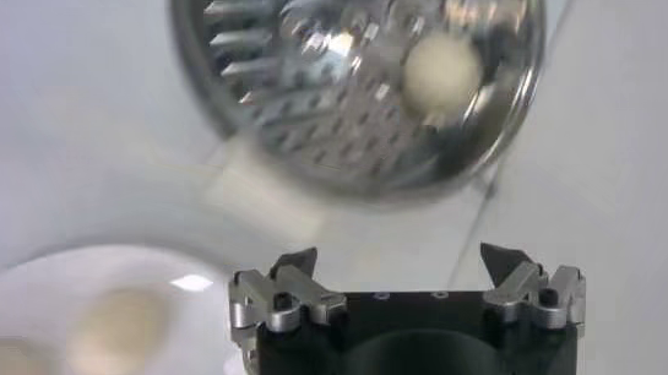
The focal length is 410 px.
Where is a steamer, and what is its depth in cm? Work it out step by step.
Position in the image: (294, 88)
Opposite edges: (185, 66), (539, 66)
Span in pixels = 539 - 185 = 354 px
Actual span ≈ 27.6 cm
Depth = focal length * actual span / span in pixels = 410 * 27.6 / 354 = 32.0 cm
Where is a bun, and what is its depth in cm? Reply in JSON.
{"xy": [443, 71], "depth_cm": 33.9}
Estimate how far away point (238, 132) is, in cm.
30.6
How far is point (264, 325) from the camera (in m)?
0.144
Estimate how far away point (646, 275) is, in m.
0.544
